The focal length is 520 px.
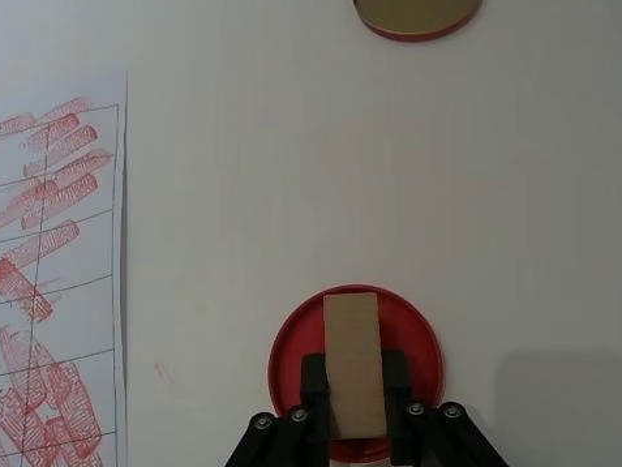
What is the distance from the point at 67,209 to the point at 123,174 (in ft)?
0.103

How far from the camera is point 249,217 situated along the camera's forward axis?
236 millimetres

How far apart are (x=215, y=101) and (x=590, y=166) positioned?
0.181 metres

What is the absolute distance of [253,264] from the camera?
22.6cm

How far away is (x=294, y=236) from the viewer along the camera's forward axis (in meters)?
0.228

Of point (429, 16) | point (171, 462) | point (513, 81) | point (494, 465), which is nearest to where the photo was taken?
point (494, 465)

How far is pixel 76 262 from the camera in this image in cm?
24.1

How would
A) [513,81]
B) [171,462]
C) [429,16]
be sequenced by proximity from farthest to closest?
[429,16] > [513,81] > [171,462]

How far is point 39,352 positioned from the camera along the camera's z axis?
0.742 feet

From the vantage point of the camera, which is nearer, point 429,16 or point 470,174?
point 470,174

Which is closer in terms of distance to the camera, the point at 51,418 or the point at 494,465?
the point at 494,465

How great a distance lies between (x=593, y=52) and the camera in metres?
0.240

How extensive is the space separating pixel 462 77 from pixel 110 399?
0.704 ft

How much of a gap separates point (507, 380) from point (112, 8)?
0.953 feet

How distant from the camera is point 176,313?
22.3cm

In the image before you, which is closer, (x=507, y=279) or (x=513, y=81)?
(x=507, y=279)

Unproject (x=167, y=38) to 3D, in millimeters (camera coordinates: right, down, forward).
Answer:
(-79, -108, 289)

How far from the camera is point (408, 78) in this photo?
0.826 ft

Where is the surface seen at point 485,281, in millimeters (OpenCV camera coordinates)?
(71, 19, 203)

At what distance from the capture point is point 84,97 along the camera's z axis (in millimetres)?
281

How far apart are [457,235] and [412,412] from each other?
89mm

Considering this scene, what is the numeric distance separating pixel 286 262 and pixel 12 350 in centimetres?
12.5

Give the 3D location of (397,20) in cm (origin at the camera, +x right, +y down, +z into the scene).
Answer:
(4.5, -11.1, 26.5)
